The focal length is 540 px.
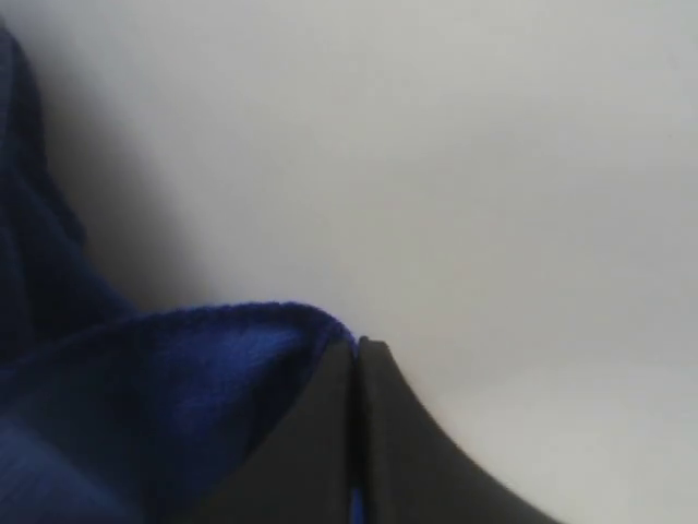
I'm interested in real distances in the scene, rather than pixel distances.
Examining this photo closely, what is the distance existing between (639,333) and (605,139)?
0.047 m

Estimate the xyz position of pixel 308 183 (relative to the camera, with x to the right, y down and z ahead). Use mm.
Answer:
(-10, -13, 133)

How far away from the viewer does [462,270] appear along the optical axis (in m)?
0.132

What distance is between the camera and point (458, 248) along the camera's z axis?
5.19 inches

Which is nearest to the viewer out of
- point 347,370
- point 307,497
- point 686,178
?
point 307,497

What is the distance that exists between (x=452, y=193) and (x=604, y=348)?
0.173ft

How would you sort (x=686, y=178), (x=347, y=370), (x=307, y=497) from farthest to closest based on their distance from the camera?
(x=686, y=178) → (x=347, y=370) → (x=307, y=497)

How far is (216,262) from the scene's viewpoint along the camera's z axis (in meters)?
0.137

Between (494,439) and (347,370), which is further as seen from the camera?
(494,439)

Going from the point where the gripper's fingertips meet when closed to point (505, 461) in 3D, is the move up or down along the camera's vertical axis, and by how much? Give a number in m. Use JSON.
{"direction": "down", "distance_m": 0.025}

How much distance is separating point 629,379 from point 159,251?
0.397 feet

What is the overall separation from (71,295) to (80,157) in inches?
1.37

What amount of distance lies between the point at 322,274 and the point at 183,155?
46mm

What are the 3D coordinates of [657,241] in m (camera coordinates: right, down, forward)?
(0.073, 0.001, 0.127)

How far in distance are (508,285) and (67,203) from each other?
11.4 cm

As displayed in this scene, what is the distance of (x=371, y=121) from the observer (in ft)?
0.428

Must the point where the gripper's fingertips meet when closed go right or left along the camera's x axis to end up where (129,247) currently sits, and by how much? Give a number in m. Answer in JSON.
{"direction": "left", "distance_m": 0.058}

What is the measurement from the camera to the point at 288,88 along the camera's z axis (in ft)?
0.431

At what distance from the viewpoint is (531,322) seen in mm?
132

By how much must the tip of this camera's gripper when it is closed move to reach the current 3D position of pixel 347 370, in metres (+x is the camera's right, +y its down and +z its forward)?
(-0.002, -0.007, -0.020)

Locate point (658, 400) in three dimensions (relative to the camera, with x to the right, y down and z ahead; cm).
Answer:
(7.6, 3.9, 13.2)

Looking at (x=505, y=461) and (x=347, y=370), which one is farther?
(x=505, y=461)

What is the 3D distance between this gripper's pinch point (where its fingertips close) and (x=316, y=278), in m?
0.028

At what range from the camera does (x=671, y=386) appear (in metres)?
0.131

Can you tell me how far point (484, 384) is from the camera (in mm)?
135

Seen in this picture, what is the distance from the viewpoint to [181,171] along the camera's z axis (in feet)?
0.447

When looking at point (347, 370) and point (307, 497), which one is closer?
point (307, 497)
